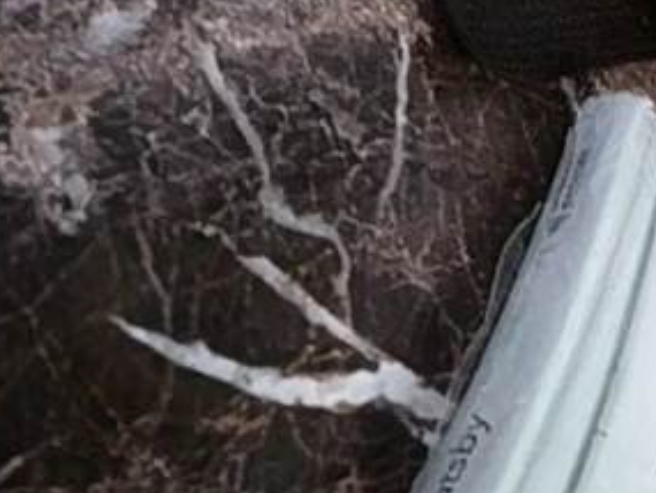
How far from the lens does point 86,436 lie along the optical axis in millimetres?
101

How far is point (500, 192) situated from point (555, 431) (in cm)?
4.9

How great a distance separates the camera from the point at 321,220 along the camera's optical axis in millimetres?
127

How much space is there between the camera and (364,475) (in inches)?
4.88

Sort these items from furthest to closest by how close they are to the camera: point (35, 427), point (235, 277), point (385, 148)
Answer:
1. point (385, 148)
2. point (235, 277)
3. point (35, 427)

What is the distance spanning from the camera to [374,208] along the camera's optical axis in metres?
0.134

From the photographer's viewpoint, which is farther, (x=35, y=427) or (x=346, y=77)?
(x=346, y=77)

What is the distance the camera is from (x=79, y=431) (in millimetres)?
100

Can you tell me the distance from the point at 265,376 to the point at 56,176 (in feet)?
0.140

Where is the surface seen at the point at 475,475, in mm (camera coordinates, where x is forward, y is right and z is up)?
(118, 24, -35)

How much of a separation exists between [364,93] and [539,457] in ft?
0.221

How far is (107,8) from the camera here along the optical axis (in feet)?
0.374

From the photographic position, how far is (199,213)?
11.6 centimetres

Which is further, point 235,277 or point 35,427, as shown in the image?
point 235,277

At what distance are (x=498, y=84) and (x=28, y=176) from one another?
0.316 ft

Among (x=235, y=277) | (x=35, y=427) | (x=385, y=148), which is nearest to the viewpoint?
(x=35, y=427)

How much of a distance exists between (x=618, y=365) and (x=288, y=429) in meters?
0.061

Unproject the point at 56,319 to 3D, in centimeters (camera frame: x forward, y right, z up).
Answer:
(10.1, -3.6, -0.9)

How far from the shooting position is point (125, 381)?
0.345 feet

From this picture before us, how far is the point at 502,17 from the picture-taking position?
162mm

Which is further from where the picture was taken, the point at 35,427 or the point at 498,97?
the point at 498,97

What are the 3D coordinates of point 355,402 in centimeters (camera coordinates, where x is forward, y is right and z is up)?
(12.5, 0.5, -2.5)

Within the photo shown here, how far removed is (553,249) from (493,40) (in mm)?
46
